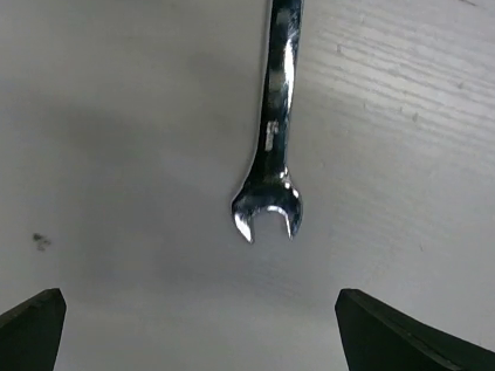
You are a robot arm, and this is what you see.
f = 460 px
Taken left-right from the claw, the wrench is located 3.0 cm right.
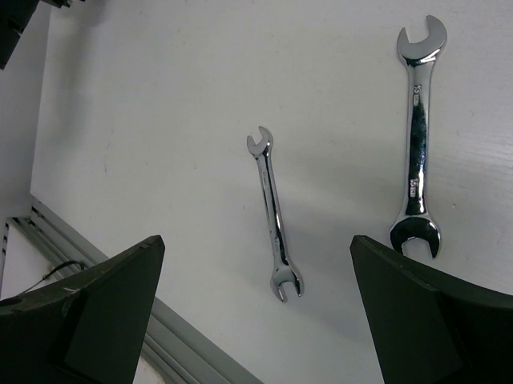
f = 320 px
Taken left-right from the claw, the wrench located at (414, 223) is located 10.3 cm right.
